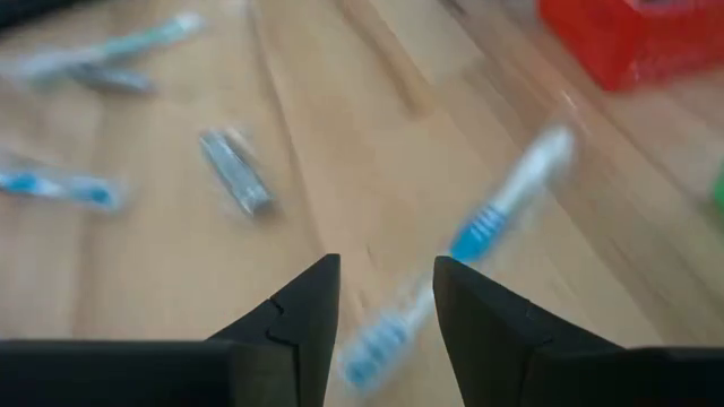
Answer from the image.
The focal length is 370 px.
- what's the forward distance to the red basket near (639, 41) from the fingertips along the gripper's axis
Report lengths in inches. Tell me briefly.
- 3.2 inches ahead.
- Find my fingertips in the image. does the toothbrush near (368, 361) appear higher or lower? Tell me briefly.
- In the image, the toothbrush near (368, 361) appears lower than the fingertips.
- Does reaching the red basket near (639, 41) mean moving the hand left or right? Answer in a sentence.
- I'm going with right.
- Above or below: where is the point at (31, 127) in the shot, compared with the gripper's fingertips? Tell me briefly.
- In the shot, the point at (31, 127) is above the gripper's fingertips.
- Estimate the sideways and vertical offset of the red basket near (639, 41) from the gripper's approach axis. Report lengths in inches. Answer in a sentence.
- To center the red basket near (639, 41) on the tool axis, the gripper moves 4.5 inches to the right and 2.7 inches up.
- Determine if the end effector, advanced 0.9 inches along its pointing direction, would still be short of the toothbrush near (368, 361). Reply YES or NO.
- NO
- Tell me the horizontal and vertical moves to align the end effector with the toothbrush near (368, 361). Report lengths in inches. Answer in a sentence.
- Adjust 0.3 inches to the left and 1.8 inches down.
